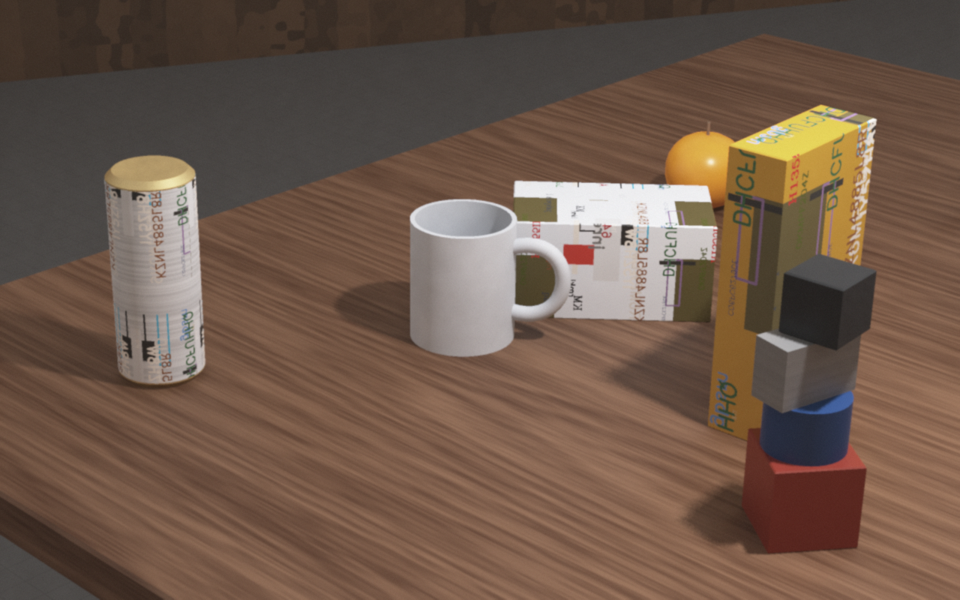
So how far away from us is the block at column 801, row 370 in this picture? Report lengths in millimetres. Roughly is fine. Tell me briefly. It's 913mm away.
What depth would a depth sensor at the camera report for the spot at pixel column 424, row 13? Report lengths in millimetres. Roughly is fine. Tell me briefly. Around 4410mm.
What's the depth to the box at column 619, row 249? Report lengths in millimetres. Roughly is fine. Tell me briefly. The depth is 1185mm.
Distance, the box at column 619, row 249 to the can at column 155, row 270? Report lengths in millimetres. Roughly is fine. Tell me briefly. They're about 306mm apart.
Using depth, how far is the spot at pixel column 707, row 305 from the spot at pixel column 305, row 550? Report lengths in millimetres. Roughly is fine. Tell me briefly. I get 376mm.
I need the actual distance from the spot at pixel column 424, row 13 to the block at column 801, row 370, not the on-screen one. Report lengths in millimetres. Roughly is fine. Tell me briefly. Best guess: 3585mm.
